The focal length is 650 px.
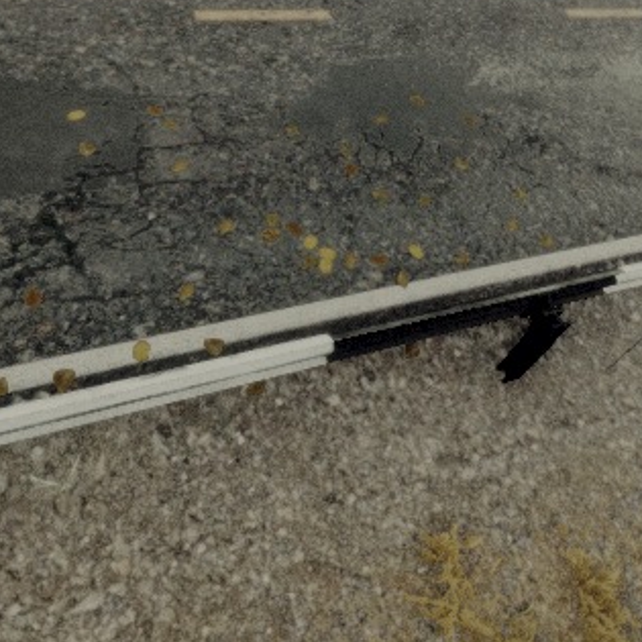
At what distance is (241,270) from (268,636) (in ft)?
7.92

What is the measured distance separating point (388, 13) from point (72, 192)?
435cm

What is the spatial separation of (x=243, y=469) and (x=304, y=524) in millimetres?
530

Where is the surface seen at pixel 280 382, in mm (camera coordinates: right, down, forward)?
(-279, 403, 4948)

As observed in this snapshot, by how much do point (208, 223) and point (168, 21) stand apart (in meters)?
2.59

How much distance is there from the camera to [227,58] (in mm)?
6279

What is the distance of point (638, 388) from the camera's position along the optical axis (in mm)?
5584

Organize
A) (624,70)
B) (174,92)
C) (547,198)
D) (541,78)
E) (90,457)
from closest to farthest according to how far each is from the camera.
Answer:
1. (90,457)
2. (174,92)
3. (547,198)
4. (541,78)
5. (624,70)

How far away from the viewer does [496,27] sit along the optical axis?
759 cm

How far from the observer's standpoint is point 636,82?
7617 mm

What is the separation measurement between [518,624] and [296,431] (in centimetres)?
184

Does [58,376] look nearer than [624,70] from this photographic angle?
Yes

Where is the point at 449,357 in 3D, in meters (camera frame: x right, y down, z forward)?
(1.05, 0.26, 5.35)

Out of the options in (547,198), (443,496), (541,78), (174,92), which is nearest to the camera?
(443,496)

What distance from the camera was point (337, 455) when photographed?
480cm

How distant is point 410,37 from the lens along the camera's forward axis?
7099 mm

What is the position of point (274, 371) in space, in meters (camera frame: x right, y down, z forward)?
(-0.28, 0.29, 4.28)

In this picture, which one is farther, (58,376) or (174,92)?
(174,92)

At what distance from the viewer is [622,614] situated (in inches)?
171

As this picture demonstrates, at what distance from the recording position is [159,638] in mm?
4110

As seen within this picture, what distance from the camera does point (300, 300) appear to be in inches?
203

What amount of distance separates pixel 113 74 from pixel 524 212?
161 inches

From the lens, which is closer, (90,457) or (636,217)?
(90,457)
